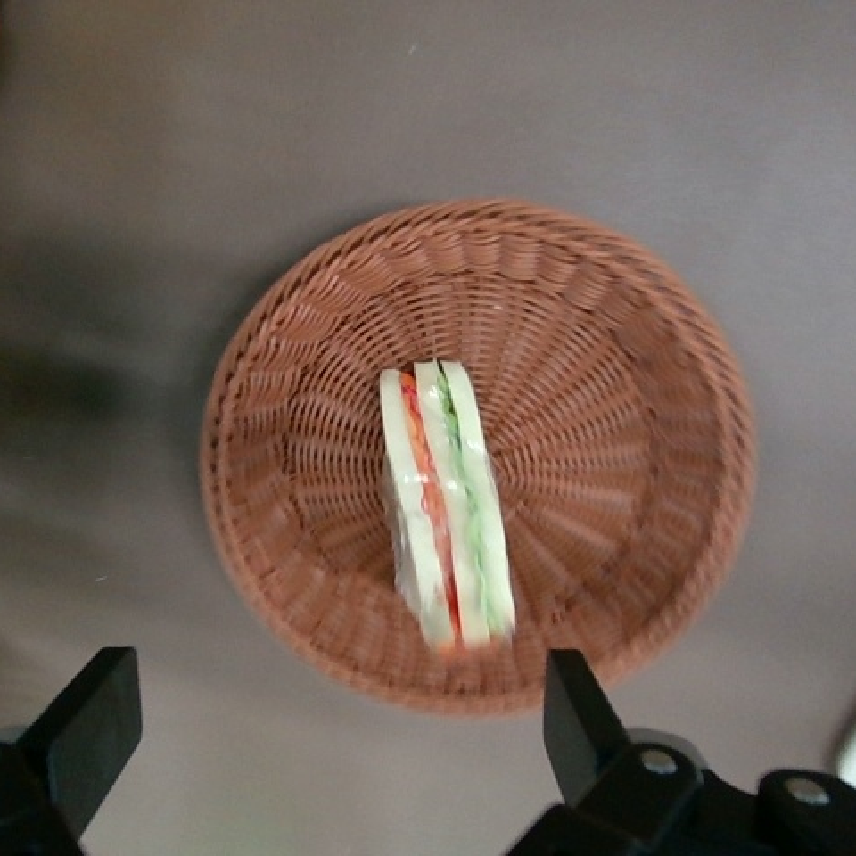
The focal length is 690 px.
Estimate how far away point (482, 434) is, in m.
0.36
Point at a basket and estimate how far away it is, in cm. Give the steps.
Pixel: (609, 357)
Endpoints: (202, 457), (753, 457)
Apparent size = 753 - 202 = 551 px
True size ≈ 29.1 cm
Distance = focal length × true size / apparent size = 690 × 29.1 / 551 = 36.4 cm
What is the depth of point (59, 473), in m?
0.44
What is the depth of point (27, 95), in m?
0.38
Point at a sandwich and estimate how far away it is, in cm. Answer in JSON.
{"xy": [439, 507], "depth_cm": 34.0}
